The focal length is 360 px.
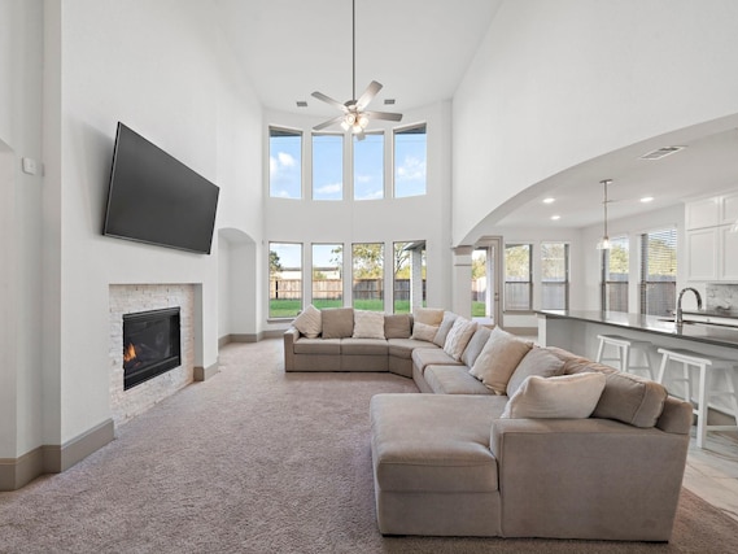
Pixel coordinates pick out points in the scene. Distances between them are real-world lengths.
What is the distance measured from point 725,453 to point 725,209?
432cm

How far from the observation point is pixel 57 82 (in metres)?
2.30

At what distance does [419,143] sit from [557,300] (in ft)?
17.2

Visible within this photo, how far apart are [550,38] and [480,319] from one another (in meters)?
6.26

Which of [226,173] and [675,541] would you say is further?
[226,173]

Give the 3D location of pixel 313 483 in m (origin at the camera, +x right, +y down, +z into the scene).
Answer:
(-0.36, 1.31, 2.26)

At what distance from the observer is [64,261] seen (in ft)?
7.63

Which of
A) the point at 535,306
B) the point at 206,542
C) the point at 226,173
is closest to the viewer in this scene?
the point at 206,542

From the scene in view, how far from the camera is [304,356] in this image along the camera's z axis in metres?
5.03

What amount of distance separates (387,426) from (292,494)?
71 cm

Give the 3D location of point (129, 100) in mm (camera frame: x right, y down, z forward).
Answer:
(-2100, -1541, 3019)

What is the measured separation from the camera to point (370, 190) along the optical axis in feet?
27.1

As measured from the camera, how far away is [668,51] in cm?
246

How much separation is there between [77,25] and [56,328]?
2.14m

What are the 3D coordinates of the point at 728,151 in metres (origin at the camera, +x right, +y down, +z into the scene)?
(3.74, -1.31, 3.95)

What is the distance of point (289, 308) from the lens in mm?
8069

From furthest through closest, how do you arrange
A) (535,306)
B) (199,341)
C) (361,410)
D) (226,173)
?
(535,306) → (226,173) → (199,341) → (361,410)

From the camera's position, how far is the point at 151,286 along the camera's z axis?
3.57 metres

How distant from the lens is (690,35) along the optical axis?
7.63 ft

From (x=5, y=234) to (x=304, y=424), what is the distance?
2.55 metres

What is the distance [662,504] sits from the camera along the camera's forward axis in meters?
1.81

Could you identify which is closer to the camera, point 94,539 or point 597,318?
point 94,539

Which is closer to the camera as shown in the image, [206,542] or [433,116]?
[206,542]
